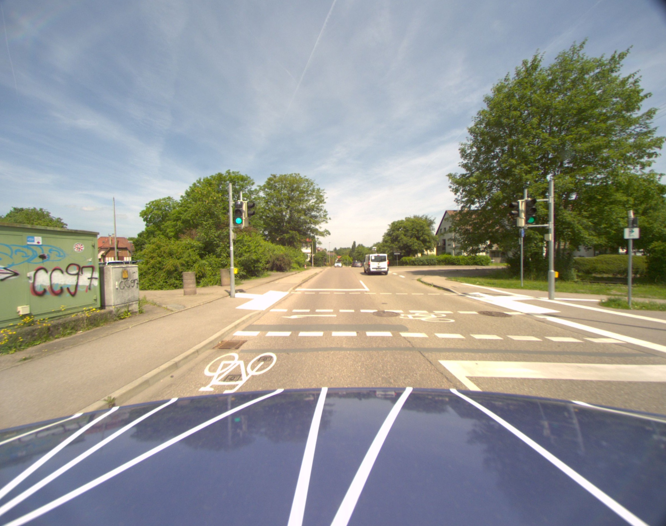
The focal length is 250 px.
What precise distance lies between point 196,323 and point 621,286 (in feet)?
68.1

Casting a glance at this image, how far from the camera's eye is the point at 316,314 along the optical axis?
293 inches

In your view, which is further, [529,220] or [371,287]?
[371,287]

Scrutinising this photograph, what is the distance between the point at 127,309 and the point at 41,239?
8.29ft

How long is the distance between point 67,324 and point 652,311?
14.7 metres

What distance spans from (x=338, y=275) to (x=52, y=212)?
80.3 m

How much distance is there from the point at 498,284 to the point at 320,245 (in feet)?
94.1

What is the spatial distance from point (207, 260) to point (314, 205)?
2454cm

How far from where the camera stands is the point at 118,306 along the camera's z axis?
615 centimetres

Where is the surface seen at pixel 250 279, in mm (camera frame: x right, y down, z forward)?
(-5885, 1174, 17535)

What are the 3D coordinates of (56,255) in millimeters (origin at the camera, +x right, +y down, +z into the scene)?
(-5498, -158, 4789)

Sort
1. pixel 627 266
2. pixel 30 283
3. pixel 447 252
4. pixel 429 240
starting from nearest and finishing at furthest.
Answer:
pixel 30 283 → pixel 627 266 → pixel 429 240 → pixel 447 252

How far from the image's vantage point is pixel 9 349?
12.8 ft

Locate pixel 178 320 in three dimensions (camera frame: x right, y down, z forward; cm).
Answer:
(-400, 149, 634)

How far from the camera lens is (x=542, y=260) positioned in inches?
722

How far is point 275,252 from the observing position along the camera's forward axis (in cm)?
2604

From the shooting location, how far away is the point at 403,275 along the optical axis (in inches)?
903

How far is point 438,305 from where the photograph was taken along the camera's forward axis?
898 centimetres

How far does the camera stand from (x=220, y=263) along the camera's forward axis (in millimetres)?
15674

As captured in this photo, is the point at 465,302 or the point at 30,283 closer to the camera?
the point at 30,283

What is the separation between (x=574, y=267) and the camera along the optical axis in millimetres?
17578

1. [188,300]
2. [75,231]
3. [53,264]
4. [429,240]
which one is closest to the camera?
[53,264]
